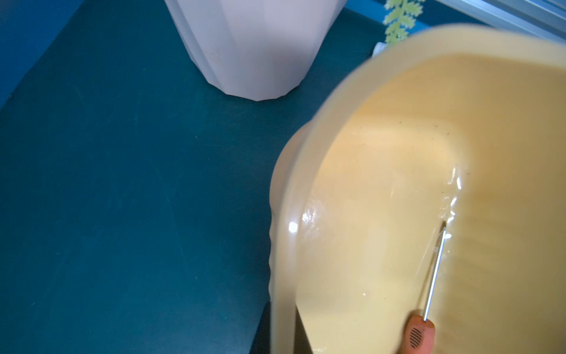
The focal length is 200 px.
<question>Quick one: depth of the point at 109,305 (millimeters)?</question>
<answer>About 165 mm.</answer>
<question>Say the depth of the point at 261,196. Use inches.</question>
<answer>Looks like 8.1 in.</answer>
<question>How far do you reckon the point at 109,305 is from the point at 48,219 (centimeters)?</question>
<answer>I'd say 9.0 cm.</answer>
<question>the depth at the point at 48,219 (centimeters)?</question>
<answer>Approximately 17.2 cm.</answer>
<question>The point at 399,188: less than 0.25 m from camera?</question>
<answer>yes</answer>
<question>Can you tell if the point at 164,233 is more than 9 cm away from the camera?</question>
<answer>yes</answer>
